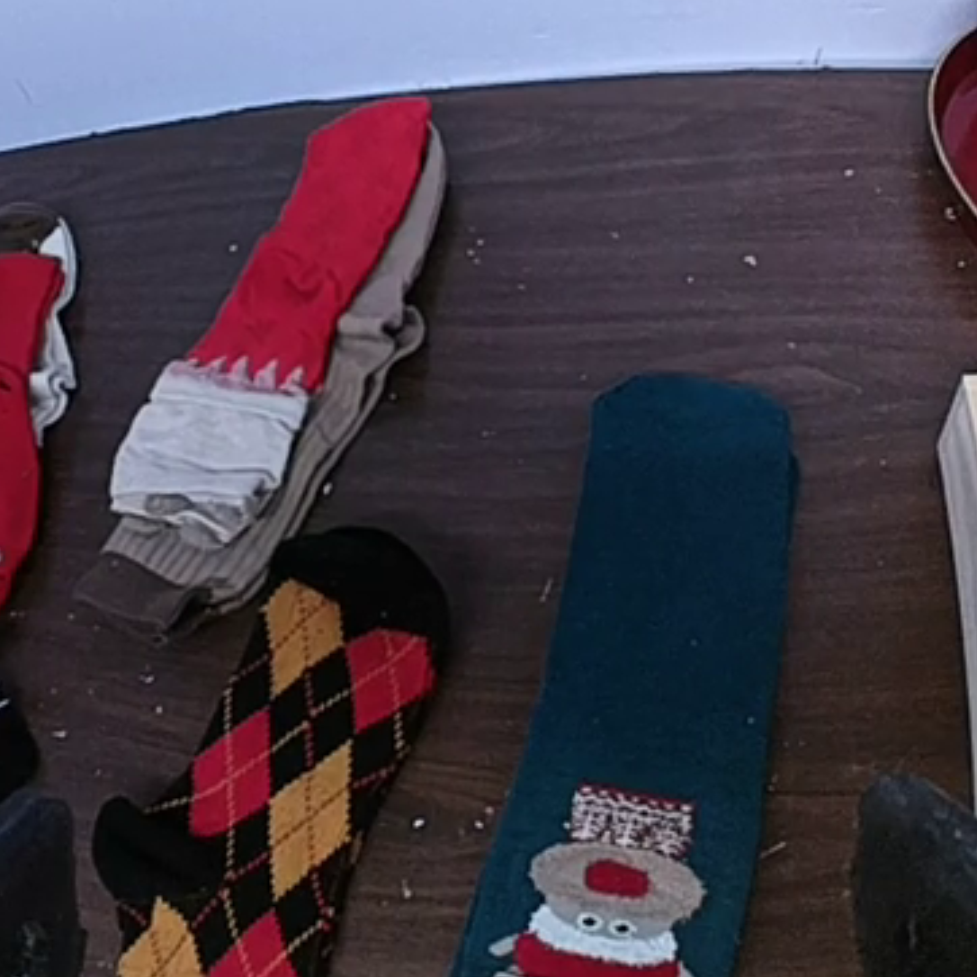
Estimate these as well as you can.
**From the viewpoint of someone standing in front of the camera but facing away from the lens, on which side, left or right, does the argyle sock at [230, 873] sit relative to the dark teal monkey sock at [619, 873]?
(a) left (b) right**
a

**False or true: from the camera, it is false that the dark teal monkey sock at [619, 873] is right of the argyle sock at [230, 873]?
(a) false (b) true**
a

